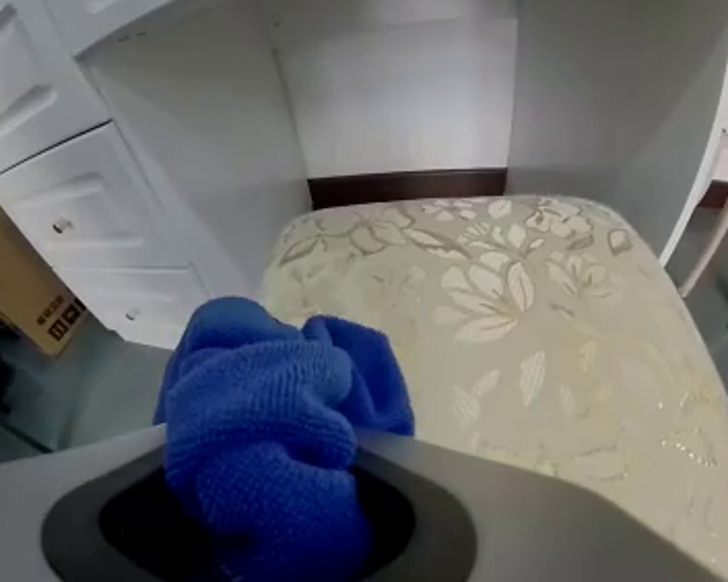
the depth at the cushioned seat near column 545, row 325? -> approx. 13.7 cm
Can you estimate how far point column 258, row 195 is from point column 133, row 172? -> approx. 33.3 cm
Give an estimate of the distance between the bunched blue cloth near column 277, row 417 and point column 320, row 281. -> approx. 10.2 cm
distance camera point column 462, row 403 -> approx. 11.9 cm
